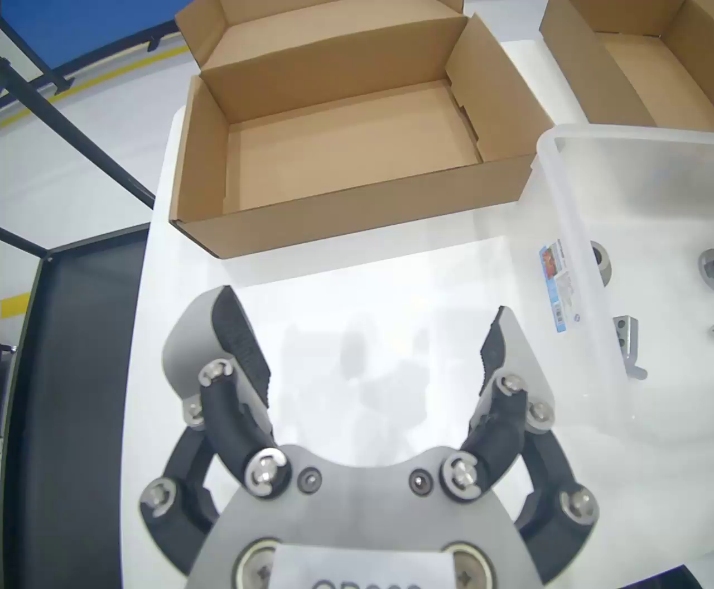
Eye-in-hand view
**Work out how far pixel 403,65 is from the camera's viewpoint. In centimeters, please. Answer in JSON.**
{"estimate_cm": 30.6}

**how far is it pixel 364,5 to pixel 118,553
In centimeters, please. Answer in JSON.**
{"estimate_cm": 85.3}

**Say whether pixel 522,416 is located less than 3 centimeters from the camera that shot this. Answer in JSON.**
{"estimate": false}

**Need to know the nearer one: pixel 222,420 or pixel 593,308. Answer in JSON.**
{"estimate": "pixel 222,420"}

**Give the depth of pixel 115,324 relative to the camera. In centimeters, please. Answer in JSON.**
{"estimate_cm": 48.1}

